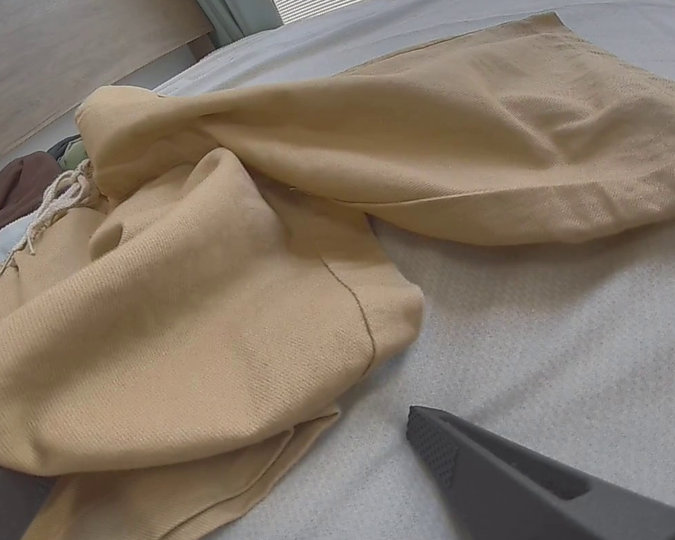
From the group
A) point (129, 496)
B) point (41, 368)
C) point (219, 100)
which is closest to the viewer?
point (41, 368)

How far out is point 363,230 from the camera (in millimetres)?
125

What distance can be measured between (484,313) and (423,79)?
8.3cm

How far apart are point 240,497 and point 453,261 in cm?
9.1

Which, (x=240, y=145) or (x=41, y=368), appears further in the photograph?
(x=240, y=145)

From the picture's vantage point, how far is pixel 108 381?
69 mm

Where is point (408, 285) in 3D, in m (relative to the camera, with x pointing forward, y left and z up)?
(0.104, -0.020, -0.004)

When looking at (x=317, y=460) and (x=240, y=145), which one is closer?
(x=317, y=460)

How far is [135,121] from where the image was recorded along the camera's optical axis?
14.3 centimetres

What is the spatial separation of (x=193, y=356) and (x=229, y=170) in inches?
2.43

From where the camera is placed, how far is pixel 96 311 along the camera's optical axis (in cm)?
6.9

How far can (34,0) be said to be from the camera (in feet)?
1.762

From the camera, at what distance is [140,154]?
0.157m

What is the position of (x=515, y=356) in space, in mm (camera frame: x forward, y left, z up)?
(87, -45, -21)

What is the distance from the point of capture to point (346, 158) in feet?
0.393

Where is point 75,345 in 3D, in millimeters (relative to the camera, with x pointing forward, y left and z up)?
(65, 58, -18)

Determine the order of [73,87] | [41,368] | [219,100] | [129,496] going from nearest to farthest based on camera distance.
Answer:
1. [41,368]
2. [129,496]
3. [219,100]
4. [73,87]

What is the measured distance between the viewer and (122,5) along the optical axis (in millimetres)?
762

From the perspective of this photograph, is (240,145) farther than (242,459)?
Yes

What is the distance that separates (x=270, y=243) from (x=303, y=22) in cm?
104.5

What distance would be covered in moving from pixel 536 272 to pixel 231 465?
9.9 centimetres

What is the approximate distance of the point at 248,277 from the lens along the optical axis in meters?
0.100

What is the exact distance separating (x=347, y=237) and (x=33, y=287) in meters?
0.189
